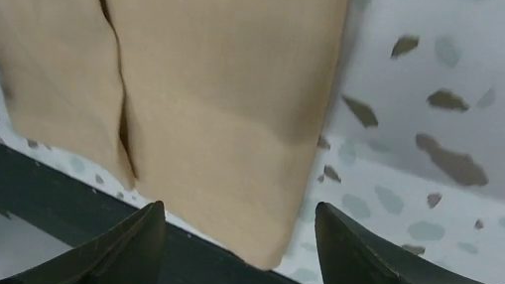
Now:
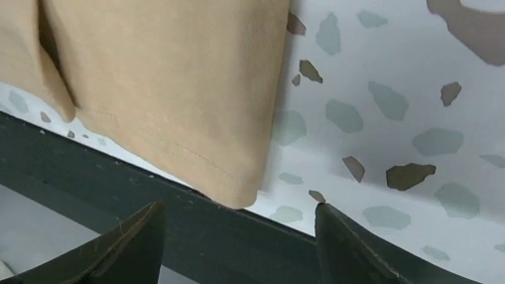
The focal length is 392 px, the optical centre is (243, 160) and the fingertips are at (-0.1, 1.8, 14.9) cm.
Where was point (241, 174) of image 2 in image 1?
[270, 239]
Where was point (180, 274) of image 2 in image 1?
out of view
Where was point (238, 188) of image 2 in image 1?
[267, 251]
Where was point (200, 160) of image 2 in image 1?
[237, 227]
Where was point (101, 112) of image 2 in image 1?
[157, 184]
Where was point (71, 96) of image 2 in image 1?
[133, 170]
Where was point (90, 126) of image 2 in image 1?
[145, 193]
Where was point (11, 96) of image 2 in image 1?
[72, 160]
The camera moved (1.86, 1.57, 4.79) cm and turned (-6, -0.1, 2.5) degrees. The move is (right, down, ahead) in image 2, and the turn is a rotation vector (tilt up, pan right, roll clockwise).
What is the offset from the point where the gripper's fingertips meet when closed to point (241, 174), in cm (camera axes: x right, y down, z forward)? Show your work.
In image 1: (270, 239)
Lens distortion: small
Without the rotation = (270, 239) rotated by (6, 0.1, -2.5) degrees = (273, 196)
Disparity in x = 273 − 241 = 32 px
Pixels from centre = 273 − 243 = 30 px
Depth = (focal length × move right − pixels from centre × move ahead) / disparity = (392 × 1.86 − 30 × 4.79) / 32 = (729.12 − 143.7) / 32 = 585.42 / 32 = 18.3 cm
Right of the camera = (x − centre x) × depth / focal length = (241 − 243) × 18.3 / 392 = -0.1 cm
Down from the camera = (y − centre y) × depth / focal length = (174 − 160) × 18.3 / 392 = 0.7 cm
Offset = (right, down, depth) − fingertips = (-0.1, 0.7, 18.3) − (-0.1, 1.8, 14.9) = (0.0, -1.1, 3.4) cm
Would closing now pinch that exact spot? no
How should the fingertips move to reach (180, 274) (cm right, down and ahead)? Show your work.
In image 1: out of view, so can't triangulate
Depth ≈ 32.0 cm
Right of the camera = (x − centre x) × depth / focal length = (180 − 243) × 32.0 / 392 = -5.1 cm
Down from the camera = (y − centre y) × depth / focal length = (274 − 160) × 32.0 / 392 = 9.3 cm
Offset = (right, down, depth) − fingertips = (-5.1, 9.3, 32.0) − (-0.1, 1.8, 14.9) = (-5.0, 7.5, 17.1) cm
Would closing now pinch that exact spot? no
